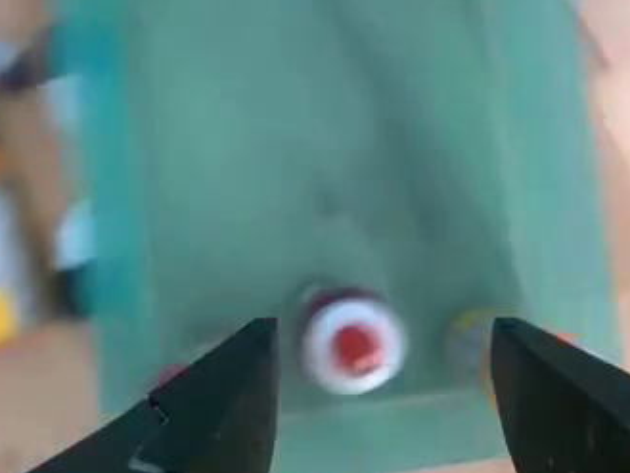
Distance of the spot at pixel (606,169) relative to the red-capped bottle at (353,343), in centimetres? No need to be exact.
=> My estimate is 18 centimetres.
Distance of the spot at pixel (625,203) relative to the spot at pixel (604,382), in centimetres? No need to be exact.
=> My estimate is 24 centimetres.
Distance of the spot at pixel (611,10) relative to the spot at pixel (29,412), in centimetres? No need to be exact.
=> My estimate is 32 centimetres.
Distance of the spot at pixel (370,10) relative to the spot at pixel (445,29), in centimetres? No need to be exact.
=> My estimate is 4 centimetres.
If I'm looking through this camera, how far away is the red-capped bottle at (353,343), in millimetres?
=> 182 millimetres or so.
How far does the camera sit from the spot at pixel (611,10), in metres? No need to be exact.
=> It's 0.29 metres away.
